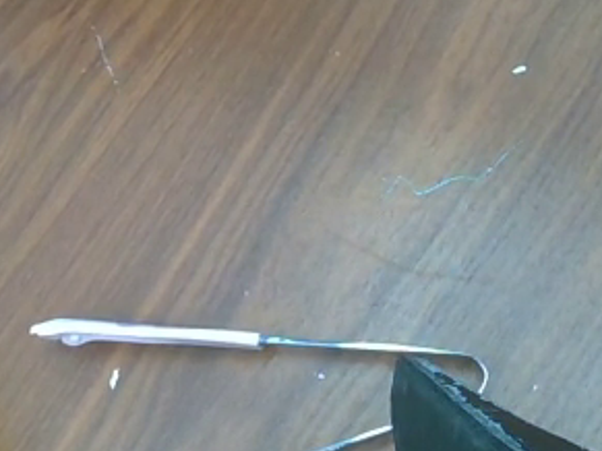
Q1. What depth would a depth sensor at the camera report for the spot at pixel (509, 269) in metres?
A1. 0.319 meters

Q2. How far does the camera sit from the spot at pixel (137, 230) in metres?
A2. 0.357 meters

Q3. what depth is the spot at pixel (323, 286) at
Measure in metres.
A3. 0.331 meters

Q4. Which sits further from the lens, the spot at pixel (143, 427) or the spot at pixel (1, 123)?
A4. the spot at pixel (1, 123)

